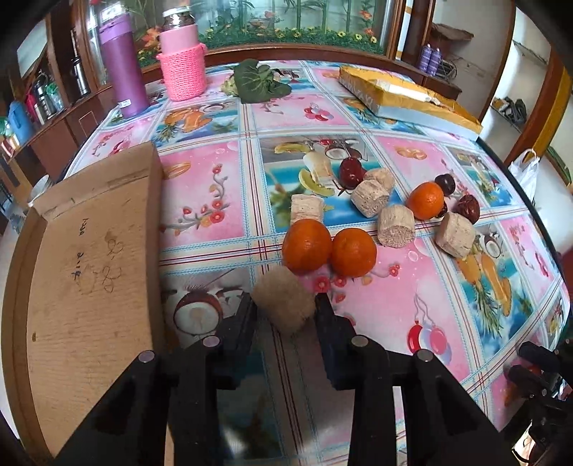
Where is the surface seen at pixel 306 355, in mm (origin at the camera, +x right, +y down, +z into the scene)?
(12, 66, 116)

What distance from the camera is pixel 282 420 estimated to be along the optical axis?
94 millimetres

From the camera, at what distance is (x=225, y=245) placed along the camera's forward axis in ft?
0.507

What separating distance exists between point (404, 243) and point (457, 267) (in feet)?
0.213

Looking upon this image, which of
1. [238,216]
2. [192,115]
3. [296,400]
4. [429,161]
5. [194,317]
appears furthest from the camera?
[192,115]

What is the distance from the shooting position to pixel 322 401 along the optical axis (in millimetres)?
101

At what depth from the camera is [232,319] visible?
93 millimetres

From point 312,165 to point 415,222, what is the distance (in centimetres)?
11.2

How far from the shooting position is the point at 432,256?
0.155 m

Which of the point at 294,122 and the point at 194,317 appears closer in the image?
the point at 194,317

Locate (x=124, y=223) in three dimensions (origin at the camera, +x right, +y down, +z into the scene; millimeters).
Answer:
(-137, -15, 150)

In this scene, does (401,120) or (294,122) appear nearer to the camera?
(294,122)

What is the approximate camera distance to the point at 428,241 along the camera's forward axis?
163 mm

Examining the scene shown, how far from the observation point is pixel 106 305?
116 millimetres

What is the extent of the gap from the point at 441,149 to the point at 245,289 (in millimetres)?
339

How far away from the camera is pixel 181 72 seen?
26.0cm

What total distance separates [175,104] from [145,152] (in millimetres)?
227

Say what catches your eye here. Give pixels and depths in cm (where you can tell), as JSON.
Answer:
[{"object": "pink knitted jar", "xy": [183, 65], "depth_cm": 24.9}, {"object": "purple flask", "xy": [124, 68]}, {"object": "long yellow-and-white box", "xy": [405, 99], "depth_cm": 24.4}, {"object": "beige cylindrical puff block", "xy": [283, 305], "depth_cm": 10.4}, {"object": "cardboard box", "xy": [90, 269]}]
